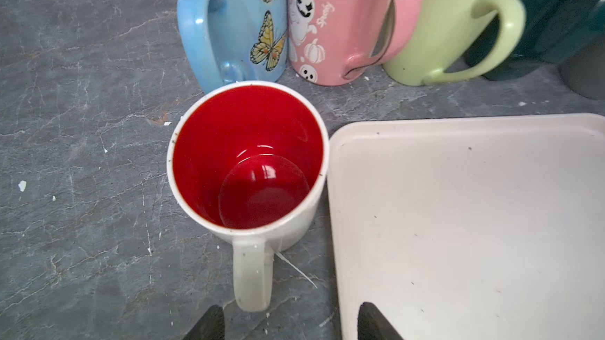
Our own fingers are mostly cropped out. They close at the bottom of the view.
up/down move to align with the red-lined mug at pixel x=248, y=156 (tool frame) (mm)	up 27
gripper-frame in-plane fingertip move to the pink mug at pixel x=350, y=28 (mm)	right 46; up 110
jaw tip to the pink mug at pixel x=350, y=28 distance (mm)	191
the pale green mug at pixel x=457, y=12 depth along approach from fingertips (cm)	14
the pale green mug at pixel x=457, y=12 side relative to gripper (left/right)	right
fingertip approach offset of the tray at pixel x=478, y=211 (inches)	4
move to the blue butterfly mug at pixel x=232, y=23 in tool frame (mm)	left 42; up 112; forward 139
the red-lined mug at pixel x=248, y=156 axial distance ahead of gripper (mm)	114
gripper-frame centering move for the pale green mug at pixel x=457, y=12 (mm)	right 117; up 118
